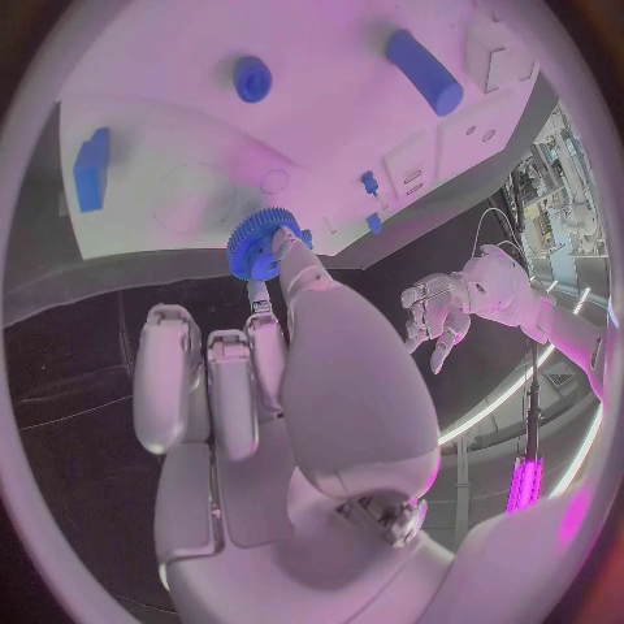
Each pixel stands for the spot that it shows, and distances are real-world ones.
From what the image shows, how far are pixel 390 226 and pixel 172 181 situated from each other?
0.394 metres

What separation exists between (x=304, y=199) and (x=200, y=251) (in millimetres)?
116

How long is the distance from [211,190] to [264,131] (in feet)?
0.174

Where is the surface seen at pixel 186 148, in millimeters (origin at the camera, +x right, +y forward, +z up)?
(-66, 67, 72)

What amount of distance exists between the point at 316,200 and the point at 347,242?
18.1 centimetres

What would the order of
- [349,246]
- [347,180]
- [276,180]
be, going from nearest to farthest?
[276,180] < [347,180] < [349,246]

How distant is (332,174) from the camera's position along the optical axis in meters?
0.141

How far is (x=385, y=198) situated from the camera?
0.705 ft

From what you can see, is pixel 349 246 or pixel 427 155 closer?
pixel 427 155

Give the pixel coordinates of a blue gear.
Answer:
(259, 243)

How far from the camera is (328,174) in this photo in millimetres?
139

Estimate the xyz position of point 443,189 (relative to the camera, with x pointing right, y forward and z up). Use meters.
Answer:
(0.259, 0.237, 0.184)

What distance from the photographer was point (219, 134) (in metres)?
0.071

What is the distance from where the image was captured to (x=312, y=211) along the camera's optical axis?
7.34 inches

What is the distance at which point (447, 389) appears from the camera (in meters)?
0.851

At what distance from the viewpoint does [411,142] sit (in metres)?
0.119

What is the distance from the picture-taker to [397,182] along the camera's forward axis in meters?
0.172

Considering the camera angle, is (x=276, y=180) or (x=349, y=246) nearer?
(x=276, y=180)
